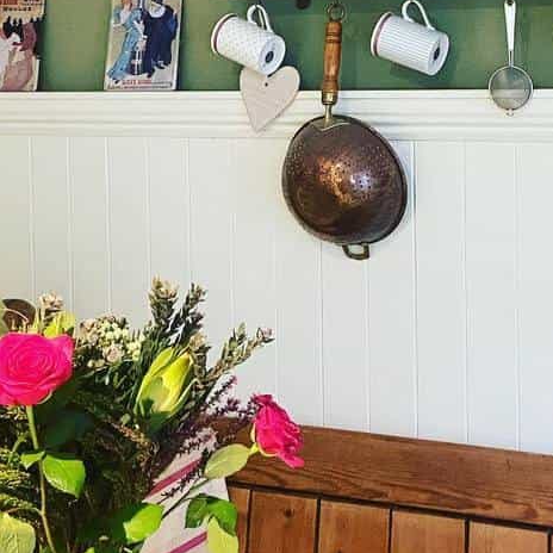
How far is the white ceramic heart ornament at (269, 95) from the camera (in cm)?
224.4
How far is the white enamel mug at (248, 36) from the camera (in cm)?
221.3
